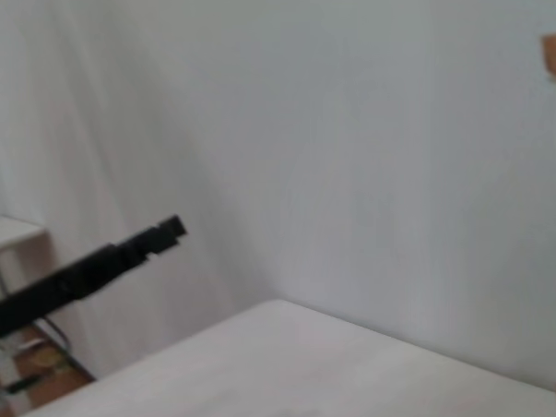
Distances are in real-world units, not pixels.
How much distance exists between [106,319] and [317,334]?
0.995 meters

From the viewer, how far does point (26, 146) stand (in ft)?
5.333

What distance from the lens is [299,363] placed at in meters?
0.651

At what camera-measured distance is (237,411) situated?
0.588 m

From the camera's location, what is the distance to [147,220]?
3.695 feet

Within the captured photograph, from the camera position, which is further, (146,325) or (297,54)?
(146,325)

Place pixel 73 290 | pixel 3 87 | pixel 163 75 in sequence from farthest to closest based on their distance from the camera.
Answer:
pixel 3 87 > pixel 163 75 > pixel 73 290

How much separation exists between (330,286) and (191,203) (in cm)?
33.6

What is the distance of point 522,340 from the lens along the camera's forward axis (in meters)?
0.527

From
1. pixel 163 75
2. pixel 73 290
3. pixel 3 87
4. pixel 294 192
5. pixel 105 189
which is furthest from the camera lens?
pixel 3 87

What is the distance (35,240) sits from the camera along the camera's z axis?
188.5 cm

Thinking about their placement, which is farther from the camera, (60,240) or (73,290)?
(60,240)

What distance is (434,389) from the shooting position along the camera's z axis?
54.9 cm

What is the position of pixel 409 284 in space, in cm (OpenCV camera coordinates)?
(14.6, 8.4, 61.7)

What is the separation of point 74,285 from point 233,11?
45.4cm

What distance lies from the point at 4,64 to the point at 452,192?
1409 millimetres

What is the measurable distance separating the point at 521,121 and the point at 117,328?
4.148ft

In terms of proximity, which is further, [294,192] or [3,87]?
[3,87]

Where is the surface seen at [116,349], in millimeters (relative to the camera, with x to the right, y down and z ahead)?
(-443, 387, 1555)

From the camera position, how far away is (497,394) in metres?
0.523

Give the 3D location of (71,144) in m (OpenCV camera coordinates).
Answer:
(-0.486, -0.151, 1.331)

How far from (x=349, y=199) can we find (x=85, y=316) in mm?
1281

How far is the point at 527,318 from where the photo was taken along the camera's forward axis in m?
0.515
